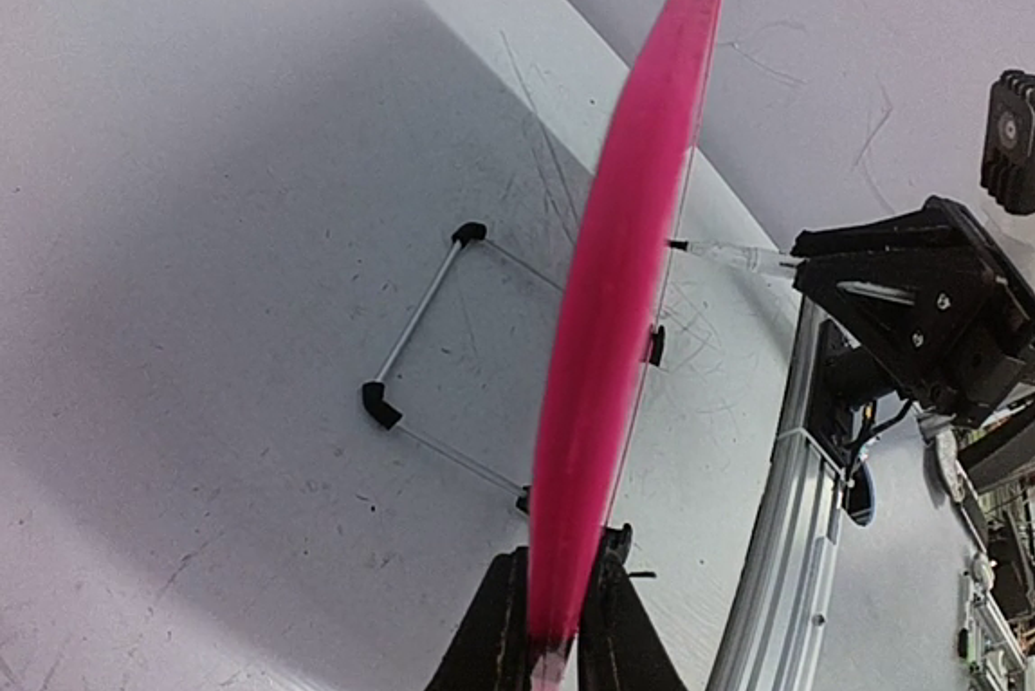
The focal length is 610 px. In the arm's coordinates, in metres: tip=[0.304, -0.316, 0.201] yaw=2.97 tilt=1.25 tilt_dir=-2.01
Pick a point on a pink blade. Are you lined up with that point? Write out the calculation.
Pink blade: pixel (619, 255)
Where the gripper would land if it went straight down: (269, 619)
Offset right in the picture ≈ -0.044 m (as if seen from straight overhead; perspective puts the point's pixel right of the landing spot)
Offset up in the picture ≈ 0.004 m
Picture right, in the arm's axes = (cos(yaw), sin(yaw)) = (cos(2.97), sin(2.97)) = (-0.985, 0.171)
Picture up, in the arm's axes = (-sin(yaw), cos(yaw)) = (-0.171, -0.985)
Move = offset right × picture right + offset up × picture up = -0.044 × (-0.985, 0.171) + 0.004 × (-0.171, -0.985) = (0.043, -0.011) m
New position = tip + move = (0.304, -0.316) + (0.043, -0.011) = (0.347, -0.327) m
Distance to move = √(0.043² + (-0.011)²) = 0.044 m
Lined up (within 0.02 m)? 0.044 ≥ 0.02, so no
